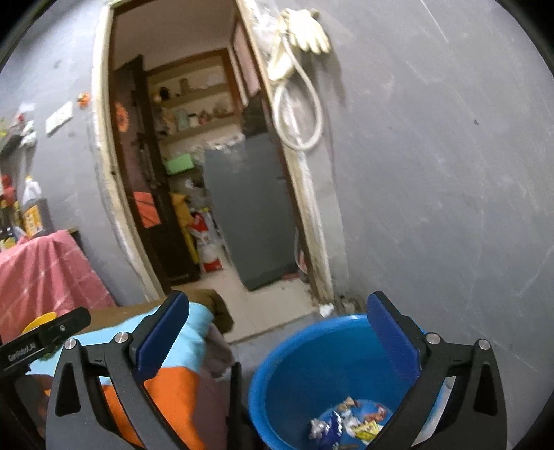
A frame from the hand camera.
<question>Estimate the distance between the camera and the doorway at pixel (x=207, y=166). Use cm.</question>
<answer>101.9cm.</answer>
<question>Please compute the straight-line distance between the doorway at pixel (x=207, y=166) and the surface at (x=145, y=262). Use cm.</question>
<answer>56.5cm.</answer>
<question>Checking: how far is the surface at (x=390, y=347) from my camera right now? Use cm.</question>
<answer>7.5cm.</answer>
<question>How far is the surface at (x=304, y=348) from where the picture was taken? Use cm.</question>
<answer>32.9cm.</answer>
